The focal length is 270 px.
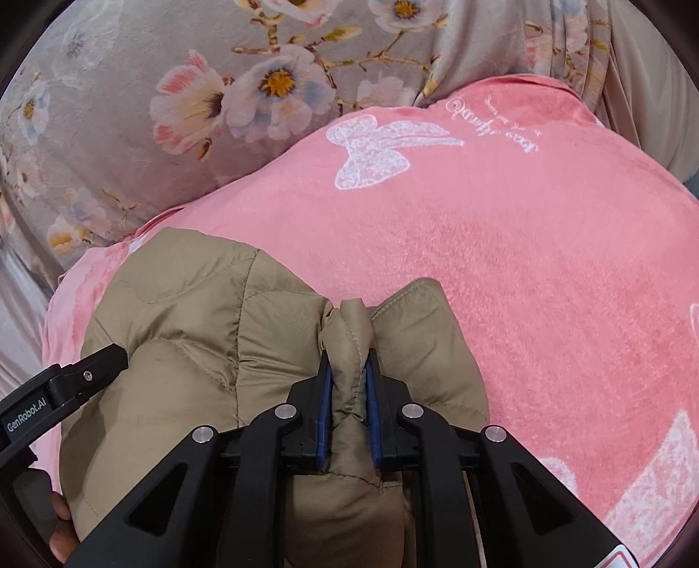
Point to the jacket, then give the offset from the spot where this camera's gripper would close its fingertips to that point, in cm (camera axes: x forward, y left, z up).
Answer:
(184, 332), offset (-2.0, 7.9, 1.8)

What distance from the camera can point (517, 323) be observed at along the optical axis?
0.157m

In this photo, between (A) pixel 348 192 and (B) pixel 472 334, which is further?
(A) pixel 348 192

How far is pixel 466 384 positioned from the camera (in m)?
0.114

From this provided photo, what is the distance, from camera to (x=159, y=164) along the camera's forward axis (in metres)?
0.425

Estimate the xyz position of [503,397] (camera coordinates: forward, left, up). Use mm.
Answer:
(132, -89, -61)

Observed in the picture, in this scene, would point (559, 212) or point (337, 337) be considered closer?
point (337, 337)

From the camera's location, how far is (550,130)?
31.6 centimetres

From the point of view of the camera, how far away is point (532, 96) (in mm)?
365

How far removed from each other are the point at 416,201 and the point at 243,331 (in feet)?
0.764

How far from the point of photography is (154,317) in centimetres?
11.3

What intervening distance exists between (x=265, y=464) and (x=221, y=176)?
0.625 m

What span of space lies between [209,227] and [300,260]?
23.9 centimetres

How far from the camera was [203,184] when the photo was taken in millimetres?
526

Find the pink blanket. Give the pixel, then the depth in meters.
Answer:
(503, 271), 0.187 meters

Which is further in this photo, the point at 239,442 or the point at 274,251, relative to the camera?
the point at 274,251

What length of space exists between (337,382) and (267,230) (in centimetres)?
28.9

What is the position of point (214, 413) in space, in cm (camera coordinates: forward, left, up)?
(9.2, 5.6, -4.9)

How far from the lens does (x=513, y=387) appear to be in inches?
5.23
